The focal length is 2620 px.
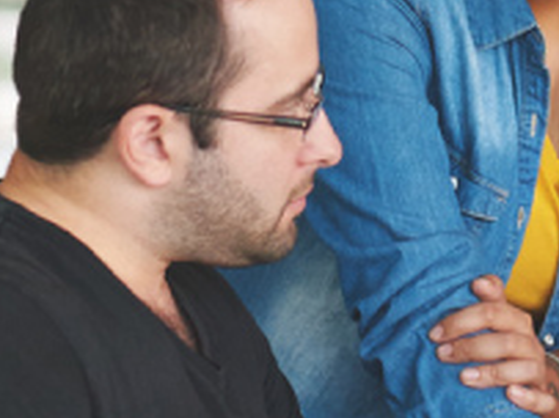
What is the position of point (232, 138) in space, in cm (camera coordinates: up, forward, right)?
(5, 198, -3)

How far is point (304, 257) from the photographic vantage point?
2364 millimetres

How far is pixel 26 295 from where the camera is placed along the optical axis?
1.83 metres

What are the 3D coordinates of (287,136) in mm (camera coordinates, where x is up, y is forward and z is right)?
(56, 1997, 7)

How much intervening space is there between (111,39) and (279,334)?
0.51 m

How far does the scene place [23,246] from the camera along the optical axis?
190 centimetres

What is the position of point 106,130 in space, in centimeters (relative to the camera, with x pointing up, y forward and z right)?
(6, 195, -13)

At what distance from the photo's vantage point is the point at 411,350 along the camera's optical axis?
213 cm

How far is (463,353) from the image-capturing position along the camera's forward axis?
2.11 m

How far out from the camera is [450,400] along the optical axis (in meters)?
2.11

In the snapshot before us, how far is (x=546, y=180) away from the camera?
93.3 inches

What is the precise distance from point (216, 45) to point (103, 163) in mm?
123

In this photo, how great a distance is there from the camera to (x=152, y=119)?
1952mm

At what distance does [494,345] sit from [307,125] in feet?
0.85

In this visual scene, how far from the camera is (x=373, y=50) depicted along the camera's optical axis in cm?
219
